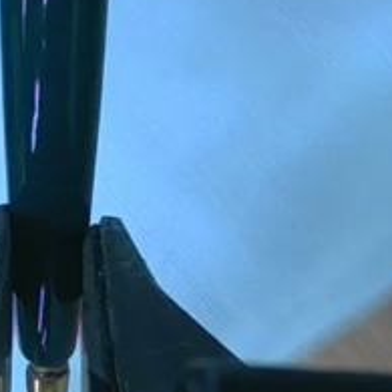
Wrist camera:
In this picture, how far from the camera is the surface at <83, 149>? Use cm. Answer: It's 13.1 cm away.
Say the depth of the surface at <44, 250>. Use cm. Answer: Looks like 13.5 cm.
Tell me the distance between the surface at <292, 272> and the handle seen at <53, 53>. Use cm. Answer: Around 15.0 cm, point to point.
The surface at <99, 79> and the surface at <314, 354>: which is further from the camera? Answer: The surface at <314, 354>, it's more distant.
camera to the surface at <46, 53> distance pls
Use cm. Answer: I'd estimate 12.3 cm.
